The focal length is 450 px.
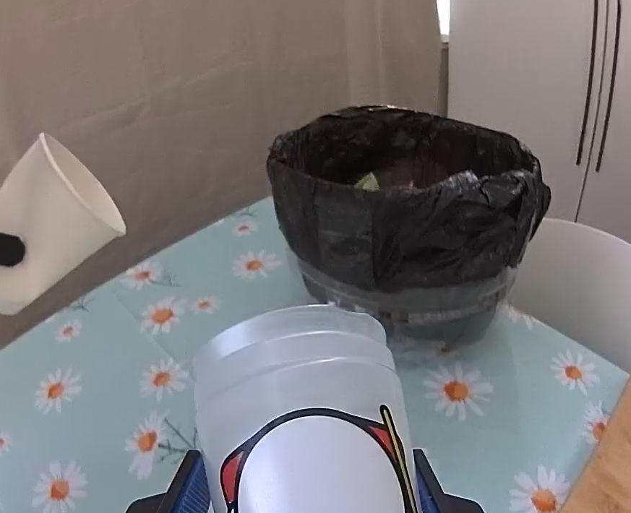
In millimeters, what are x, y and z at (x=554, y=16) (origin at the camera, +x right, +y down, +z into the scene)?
(654, -709, 987)

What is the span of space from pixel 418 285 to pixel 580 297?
0.307m

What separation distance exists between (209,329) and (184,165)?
18.56 inches

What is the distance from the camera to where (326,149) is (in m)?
0.479

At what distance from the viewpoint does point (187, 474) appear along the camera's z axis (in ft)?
0.295

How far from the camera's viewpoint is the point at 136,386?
0.415 meters

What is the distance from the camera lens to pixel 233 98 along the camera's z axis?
86.6 centimetres

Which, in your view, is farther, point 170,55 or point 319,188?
point 170,55

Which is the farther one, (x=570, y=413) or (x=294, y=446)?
(x=570, y=413)

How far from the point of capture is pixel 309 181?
32.8 cm

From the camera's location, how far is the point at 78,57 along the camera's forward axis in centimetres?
61.6

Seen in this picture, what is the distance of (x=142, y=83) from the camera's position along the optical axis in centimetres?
71.8

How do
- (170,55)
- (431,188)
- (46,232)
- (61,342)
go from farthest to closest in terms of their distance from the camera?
(170,55)
(61,342)
(431,188)
(46,232)

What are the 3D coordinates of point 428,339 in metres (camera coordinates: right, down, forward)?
(0.097, 0.069, 0.370)

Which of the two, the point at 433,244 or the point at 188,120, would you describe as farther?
the point at 188,120

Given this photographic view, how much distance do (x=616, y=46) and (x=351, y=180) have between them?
98.3 cm

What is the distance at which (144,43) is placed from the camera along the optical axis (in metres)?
0.691

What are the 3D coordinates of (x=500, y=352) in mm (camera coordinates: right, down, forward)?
(190, 91, 419)

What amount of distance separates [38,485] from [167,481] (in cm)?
13.7

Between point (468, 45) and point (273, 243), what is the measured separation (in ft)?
3.457

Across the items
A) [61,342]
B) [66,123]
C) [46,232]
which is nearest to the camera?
[46,232]

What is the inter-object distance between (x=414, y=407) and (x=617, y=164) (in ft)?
3.637

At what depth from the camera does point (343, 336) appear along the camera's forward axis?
10.0 centimetres
